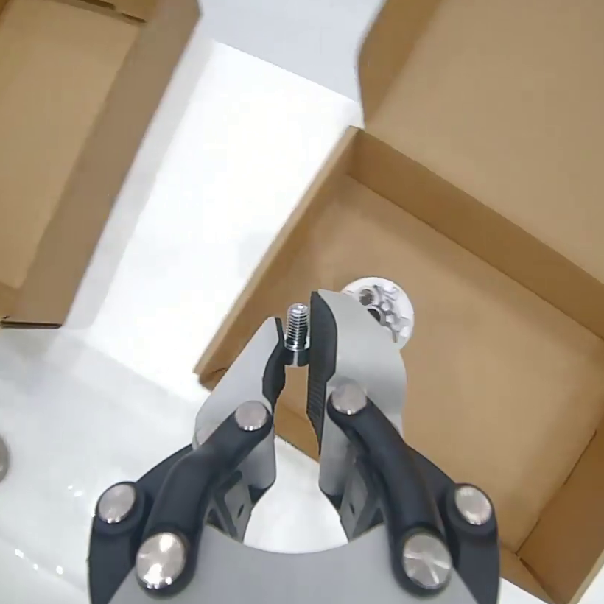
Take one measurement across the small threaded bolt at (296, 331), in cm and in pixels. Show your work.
Real span: about 2.1 cm
Endpoints: (296, 303), (296, 366)
Span in the image = 366 - 303 = 63 px
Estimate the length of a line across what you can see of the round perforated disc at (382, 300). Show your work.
Real span: about 5.2 cm
Endpoints: (360, 278), (412, 330)
Span in the image = sqrt((412 - 360)^2 + (330 - 278)^2) = 74 px
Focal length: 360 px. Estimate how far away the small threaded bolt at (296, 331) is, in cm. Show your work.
Depth = focal length * real span / span in the image = 360 * 2.1 / 63 = 12.0 cm
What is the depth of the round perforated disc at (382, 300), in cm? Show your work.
Depth = focal length * real span / span in the image = 360 * 5.2 / 74 = 25.3 cm
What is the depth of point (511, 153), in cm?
23.0
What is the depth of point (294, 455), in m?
0.307
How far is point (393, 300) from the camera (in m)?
0.253
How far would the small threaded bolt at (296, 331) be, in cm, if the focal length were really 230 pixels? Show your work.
Depth = focal length * real span / span in the image = 230 * 2.1 / 63 = 7.7 cm
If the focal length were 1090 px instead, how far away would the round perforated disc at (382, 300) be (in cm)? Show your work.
Depth = focal length * real span / span in the image = 1090 * 5.2 / 74 = 76.6 cm
